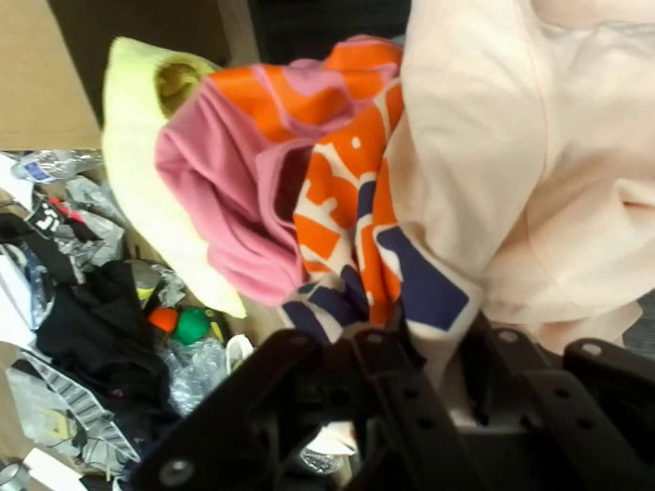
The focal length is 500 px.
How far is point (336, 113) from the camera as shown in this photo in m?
0.238

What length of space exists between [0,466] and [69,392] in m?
1.038

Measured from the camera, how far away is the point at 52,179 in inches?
31.03

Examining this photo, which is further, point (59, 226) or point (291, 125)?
point (59, 226)

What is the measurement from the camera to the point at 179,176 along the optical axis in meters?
0.260

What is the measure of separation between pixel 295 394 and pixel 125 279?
2.732 feet

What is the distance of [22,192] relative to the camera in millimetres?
881

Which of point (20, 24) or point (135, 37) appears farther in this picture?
point (135, 37)

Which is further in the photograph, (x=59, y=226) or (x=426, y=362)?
(x=59, y=226)

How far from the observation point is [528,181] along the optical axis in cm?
14.6

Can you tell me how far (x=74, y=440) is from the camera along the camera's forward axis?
120.4 centimetres

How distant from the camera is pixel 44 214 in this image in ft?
2.938

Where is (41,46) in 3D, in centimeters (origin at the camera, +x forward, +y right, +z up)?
(39.7, -22.3, 15.5)

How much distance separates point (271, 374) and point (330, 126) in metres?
0.158

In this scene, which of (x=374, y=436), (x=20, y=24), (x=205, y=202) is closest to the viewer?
(x=374, y=436)

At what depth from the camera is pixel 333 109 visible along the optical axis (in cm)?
23.8

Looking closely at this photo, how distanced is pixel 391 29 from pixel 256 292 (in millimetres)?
1145

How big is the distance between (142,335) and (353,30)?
0.902 metres

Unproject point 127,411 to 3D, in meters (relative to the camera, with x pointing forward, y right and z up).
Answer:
(0.917, -0.362, -0.302)

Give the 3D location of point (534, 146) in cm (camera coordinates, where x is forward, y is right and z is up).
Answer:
(14.5, 6.1, 2.9)

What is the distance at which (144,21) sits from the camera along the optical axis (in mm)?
477

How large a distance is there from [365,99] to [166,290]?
30.46 inches

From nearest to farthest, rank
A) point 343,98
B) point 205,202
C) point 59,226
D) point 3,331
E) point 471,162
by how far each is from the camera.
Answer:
1. point 471,162
2. point 343,98
3. point 205,202
4. point 59,226
5. point 3,331
